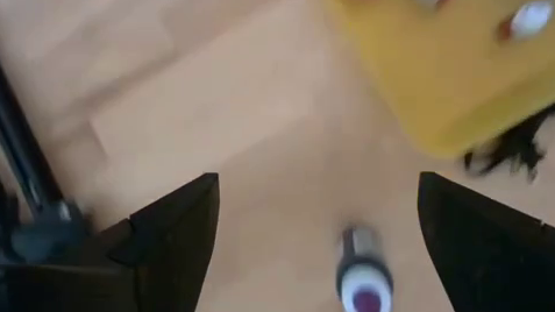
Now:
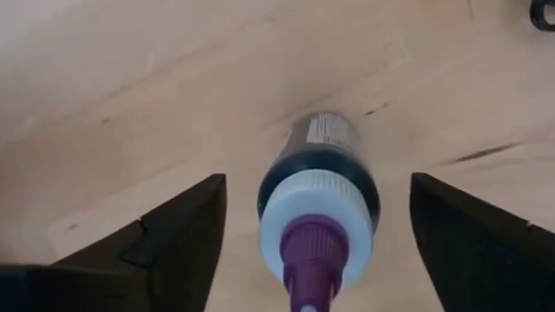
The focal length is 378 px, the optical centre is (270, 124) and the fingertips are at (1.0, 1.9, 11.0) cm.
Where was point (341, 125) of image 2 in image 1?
[368, 236]
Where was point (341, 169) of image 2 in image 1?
[373, 264]
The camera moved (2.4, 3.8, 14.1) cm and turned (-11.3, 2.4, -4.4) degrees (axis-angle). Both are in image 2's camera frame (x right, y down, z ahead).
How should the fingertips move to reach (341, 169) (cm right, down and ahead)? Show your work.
Match in image 1: (373, 264)
Lens distortion: too large to triangulate
Estimated depth ~ 9.8 cm
Right of the camera = (x - centre x) * depth / focal length = (341 - 270) * 9.8 / 378 = 1.8 cm
Down from the camera = (y - centre y) * depth / focal length = (169 - 124) * 9.8 / 378 = 1.2 cm
Offset = (right, down, depth) - fingertips = (1.8, 1.2, 9.8) - (1.0, 1.9, 11.0) = (0.8, -0.7, -1.2) cm
Would closing now pinch that exact spot? maybe
